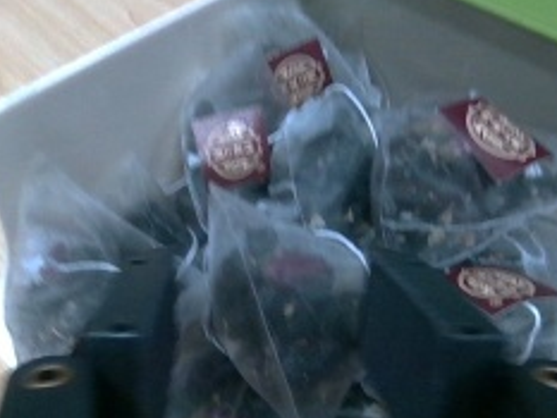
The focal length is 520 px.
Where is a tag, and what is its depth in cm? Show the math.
Position in the image: (505, 149)
Edges: (469, 100), (524, 169)
Span in pixels = sqrt((524 - 469)^2 + (169 - 100)^2) = 88 px
Physical span: about 1.9 cm
Distance = focal length * physical span / span in pixels = 520 * 1.9 / 88 = 11.2 cm
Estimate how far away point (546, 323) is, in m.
0.105
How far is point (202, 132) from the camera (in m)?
0.147
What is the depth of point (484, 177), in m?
0.106
